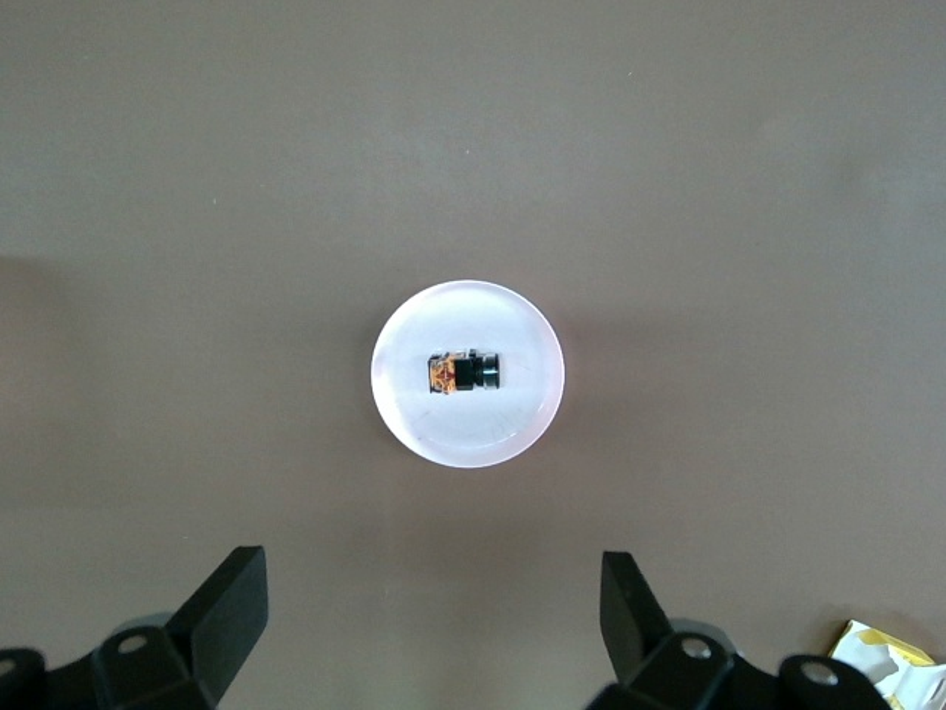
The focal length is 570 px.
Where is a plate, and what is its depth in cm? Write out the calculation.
Location: (478, 428)
Edges: (371, 374), (563, 374)
Span in pixels = 563 - 371 = 192 px
True span ~ 18.4 cm
Distance = focal length * true span / span in pixels = 570 * 18.4 / 192 = 54.6 cm
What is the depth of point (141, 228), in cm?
53.6
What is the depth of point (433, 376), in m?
0.53
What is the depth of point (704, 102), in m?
0.51
